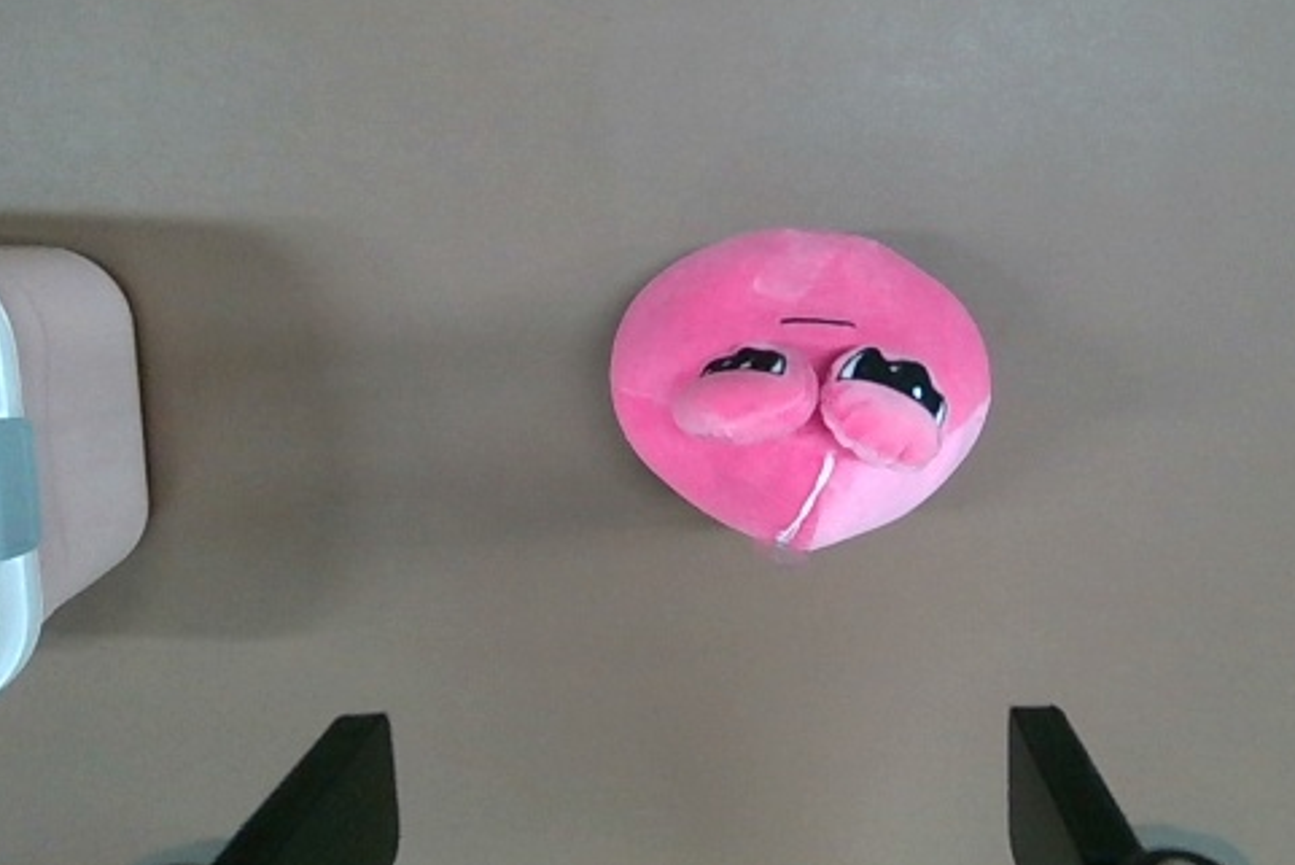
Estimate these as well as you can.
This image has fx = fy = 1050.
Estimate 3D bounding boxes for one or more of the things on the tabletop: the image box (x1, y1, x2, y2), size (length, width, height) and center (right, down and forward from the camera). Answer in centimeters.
1. pink plush toy: [611, 229, 991, 552], [17.0, 14.9, 18.3], [7.4, -2.7, 50.6] cm

